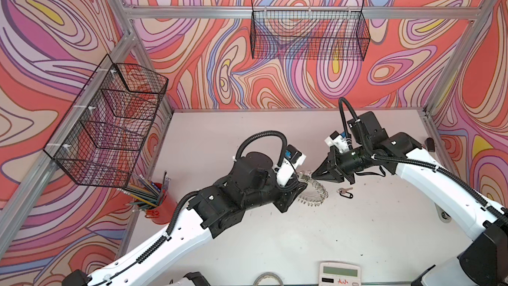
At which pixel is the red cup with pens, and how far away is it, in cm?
(145, 193), 85.2 cm
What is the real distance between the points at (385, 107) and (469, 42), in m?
0.415
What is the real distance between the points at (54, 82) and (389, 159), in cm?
80.4
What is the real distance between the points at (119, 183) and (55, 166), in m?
0.136
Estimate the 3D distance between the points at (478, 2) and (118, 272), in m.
1.227
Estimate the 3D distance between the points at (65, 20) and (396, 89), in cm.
118.3
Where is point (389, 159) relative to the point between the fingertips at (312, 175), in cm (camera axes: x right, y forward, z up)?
14.4, -18.3, 6.0
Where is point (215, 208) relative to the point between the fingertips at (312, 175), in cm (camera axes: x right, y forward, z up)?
-19.7, -25.9, -2.1
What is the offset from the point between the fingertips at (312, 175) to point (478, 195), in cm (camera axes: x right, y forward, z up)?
26.3, -27.8, 0.6
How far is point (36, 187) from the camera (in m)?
0.576
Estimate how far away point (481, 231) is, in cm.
43.8
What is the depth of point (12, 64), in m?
0.556
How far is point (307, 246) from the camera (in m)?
0.851
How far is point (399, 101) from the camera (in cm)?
127.4
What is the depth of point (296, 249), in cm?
85.2
